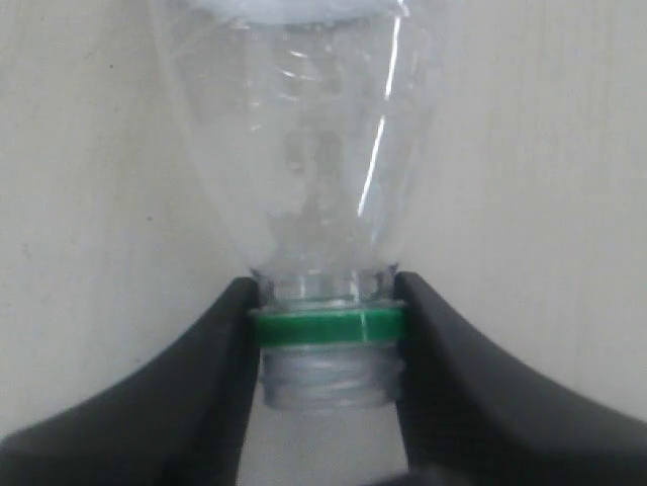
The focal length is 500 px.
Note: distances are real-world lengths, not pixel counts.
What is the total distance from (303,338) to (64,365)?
0.072 m

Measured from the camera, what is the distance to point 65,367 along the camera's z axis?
13.4 cm

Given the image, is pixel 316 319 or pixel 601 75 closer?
pixel 316 319

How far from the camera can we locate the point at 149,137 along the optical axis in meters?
0.148

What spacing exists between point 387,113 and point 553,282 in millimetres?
65

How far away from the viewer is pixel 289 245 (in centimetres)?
13.9

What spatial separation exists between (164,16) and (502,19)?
10.2 cm

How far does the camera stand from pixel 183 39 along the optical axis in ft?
0.499

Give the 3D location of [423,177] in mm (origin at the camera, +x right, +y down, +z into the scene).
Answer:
(29, -12, 142)

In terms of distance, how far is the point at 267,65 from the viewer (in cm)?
14.7

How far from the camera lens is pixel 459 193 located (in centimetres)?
14.0

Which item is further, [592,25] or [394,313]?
[592,25]

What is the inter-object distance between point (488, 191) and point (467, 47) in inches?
1.74

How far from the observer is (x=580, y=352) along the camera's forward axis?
0.428 ft

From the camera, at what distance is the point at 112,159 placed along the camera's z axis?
0.478 ft

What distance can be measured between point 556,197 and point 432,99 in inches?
1.74

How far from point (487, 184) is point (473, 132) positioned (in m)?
0.016

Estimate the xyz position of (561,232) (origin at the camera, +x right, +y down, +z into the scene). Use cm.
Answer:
(6.5, 0.3, 13.7)

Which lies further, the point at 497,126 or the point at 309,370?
the point at 497,126

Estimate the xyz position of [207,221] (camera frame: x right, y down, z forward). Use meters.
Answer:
(-0.033, 0.000, 0.143)

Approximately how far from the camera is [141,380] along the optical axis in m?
0.081
